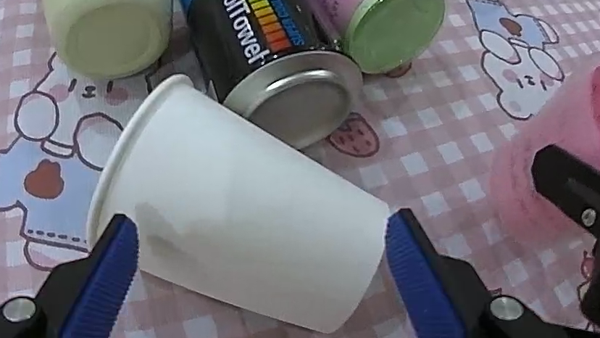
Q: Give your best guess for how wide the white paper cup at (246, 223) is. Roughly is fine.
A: It measures about 0.06 meters.
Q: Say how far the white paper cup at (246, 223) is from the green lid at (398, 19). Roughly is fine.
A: approx 0.14 meters
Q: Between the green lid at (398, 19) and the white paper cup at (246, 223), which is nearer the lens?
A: The white paper cup is in front.
